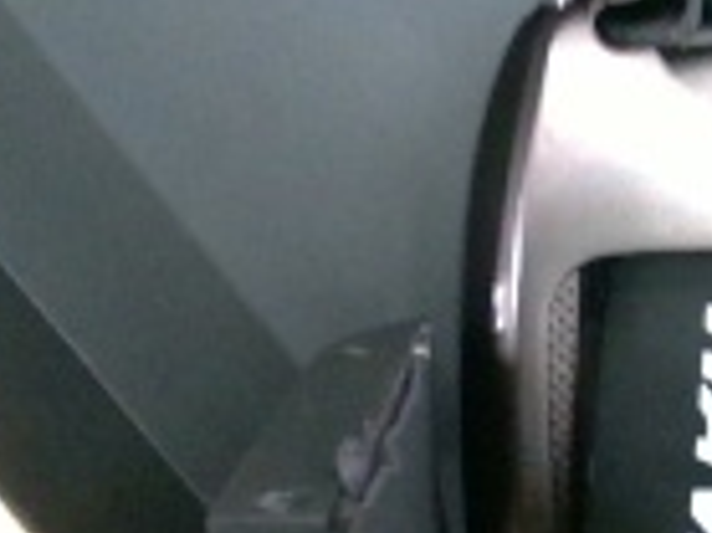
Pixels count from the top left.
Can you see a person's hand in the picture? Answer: No, there's no hand in view.
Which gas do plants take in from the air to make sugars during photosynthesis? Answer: Carbon dioxide
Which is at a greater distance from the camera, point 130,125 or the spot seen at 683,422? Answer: Point 130,125 lies farther out.
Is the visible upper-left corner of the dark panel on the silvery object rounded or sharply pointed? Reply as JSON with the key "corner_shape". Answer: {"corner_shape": "rounded"}
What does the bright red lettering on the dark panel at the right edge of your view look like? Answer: The lettering is white, not red.
